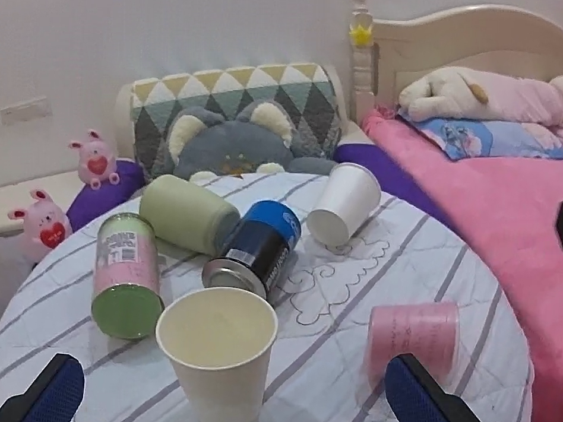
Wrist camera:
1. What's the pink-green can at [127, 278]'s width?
About 0.062 metres.
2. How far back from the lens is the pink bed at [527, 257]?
About 0.563 metres.
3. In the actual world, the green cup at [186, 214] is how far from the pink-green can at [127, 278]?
About 0.126 metres.
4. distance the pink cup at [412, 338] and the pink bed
About 0.578 metres.
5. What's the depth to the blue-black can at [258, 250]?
About 0.330 metres.
